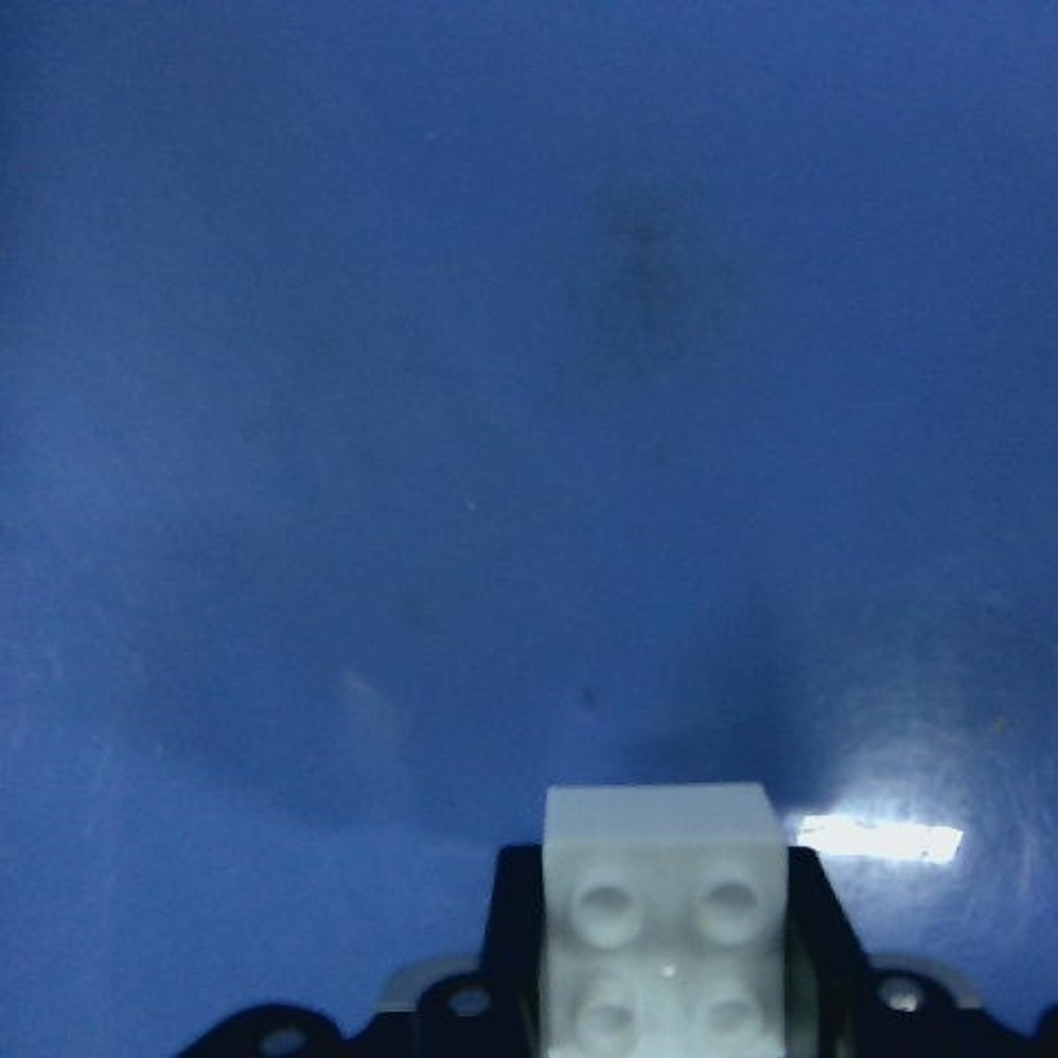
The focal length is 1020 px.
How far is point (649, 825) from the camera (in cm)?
14.2
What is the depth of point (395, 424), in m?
0.159
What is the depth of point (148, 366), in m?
0.157
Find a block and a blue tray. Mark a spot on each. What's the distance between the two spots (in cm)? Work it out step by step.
Block: pixel (662, 876), depth ≈ 13.8 cm
Blue tray: pixel (428, 413), depth ≈ 15.9 cm
Difference in the image plane ≈ 7.4 cm
Depth difference = 15.9 - 13.8 = 2.1 cm
Straight-line distance = √(difference in the image plane² + depth difference²) = √(7.4² + 2.1²) = 7.7 cm
